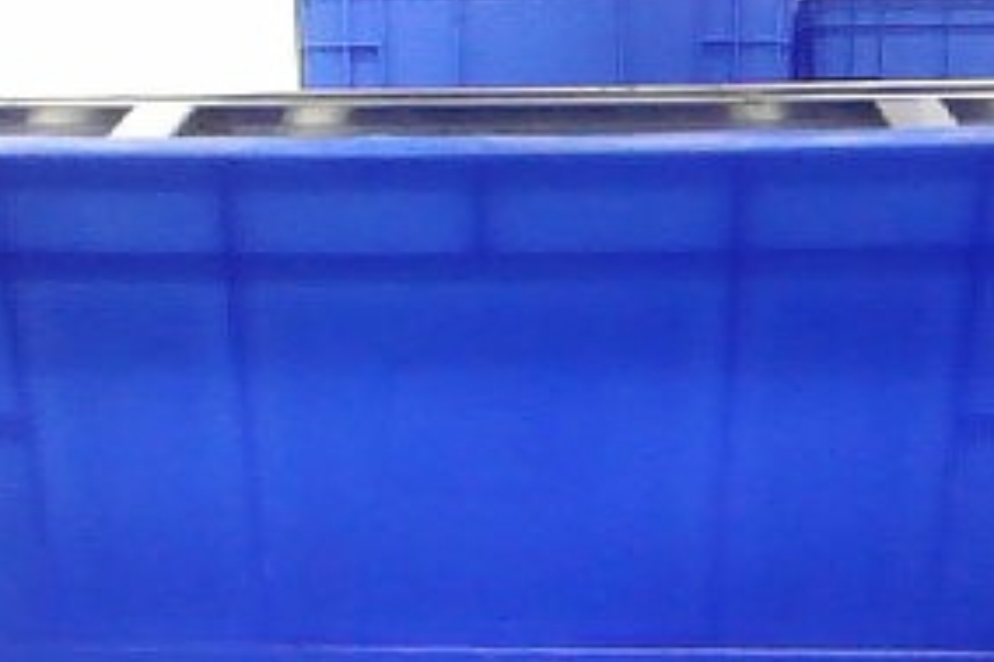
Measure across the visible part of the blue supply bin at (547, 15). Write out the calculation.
Physical size ≈ 42.1 cm
Edges: (300, 20), (793, 9)
Size in pixels = √((793 - 300)² + (20 - 9)²) = 493 px
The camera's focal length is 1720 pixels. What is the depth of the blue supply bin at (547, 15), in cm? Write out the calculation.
Depth = focal length × physical size / size in pixels = 1720 × 42.1 / 493 = 146.9 cm
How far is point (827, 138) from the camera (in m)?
0.463
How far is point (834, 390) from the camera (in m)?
0.488
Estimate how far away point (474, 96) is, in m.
1.143
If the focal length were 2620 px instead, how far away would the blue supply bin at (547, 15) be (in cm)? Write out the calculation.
Depth = focal length × physical size / size in pixels = 2620 × 42.1 / 493 = 223.7 cm
